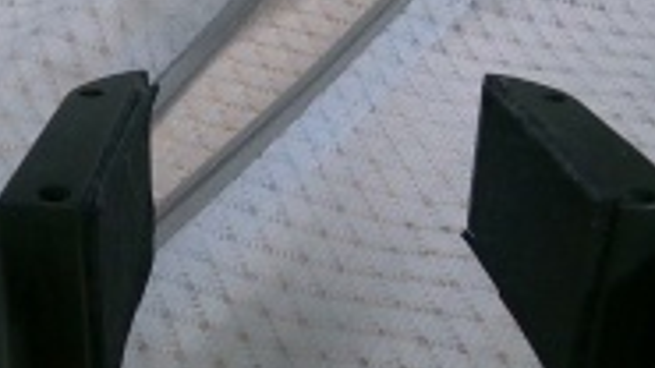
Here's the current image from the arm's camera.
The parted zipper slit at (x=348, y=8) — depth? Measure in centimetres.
17.5
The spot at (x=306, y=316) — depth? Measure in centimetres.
14.0
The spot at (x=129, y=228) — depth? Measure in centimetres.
9.2
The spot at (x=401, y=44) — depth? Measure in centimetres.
16.9
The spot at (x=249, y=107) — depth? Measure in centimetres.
15.9
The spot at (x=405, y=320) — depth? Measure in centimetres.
14.3
